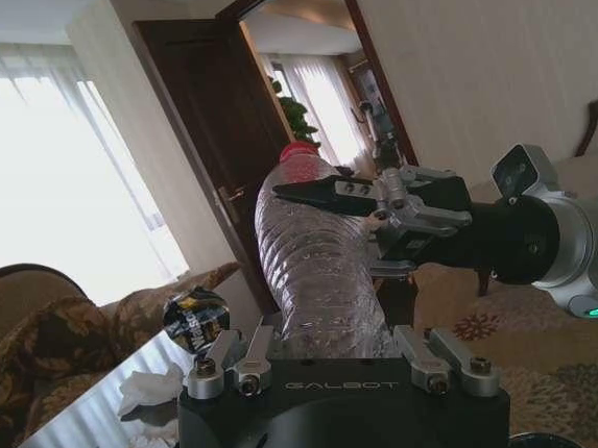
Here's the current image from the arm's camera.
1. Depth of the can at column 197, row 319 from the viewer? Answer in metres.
Close to 0.621 metres.
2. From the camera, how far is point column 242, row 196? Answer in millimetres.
I'd say 2497 millimetres.
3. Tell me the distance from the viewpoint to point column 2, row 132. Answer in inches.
I'd say 96.5 inches.
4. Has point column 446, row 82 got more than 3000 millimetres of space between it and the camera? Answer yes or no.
No
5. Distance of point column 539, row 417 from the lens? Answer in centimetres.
I'd estimate 125.5 centimetres.
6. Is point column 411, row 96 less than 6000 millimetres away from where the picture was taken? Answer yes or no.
Yes
